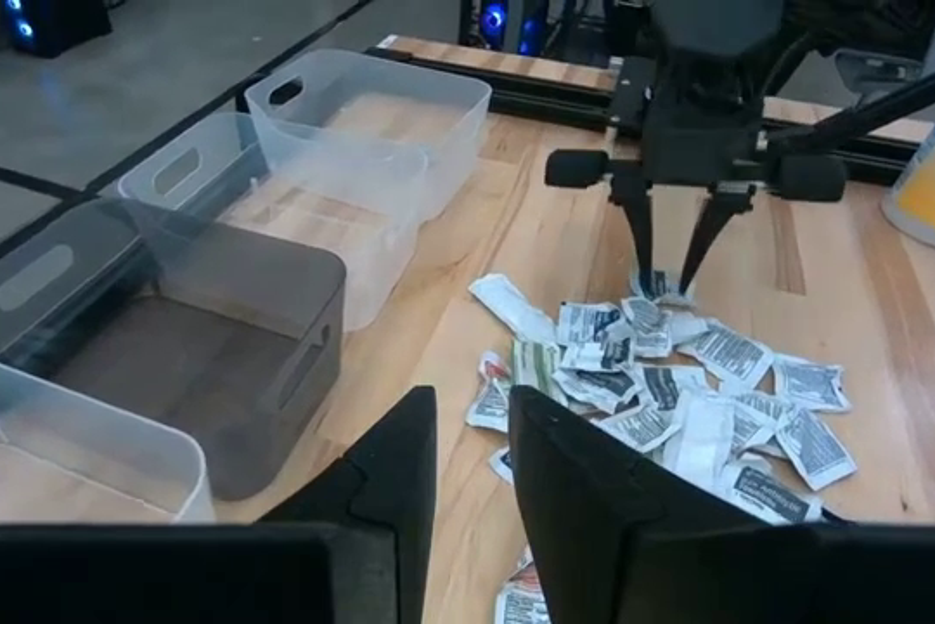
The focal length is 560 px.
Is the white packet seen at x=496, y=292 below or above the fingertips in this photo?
above

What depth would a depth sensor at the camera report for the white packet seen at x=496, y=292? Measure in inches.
17.4

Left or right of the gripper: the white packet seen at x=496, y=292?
right

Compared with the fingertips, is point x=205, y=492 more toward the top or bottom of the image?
bottom

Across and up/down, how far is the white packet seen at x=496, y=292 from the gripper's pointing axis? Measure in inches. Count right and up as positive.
1.8, -3.0

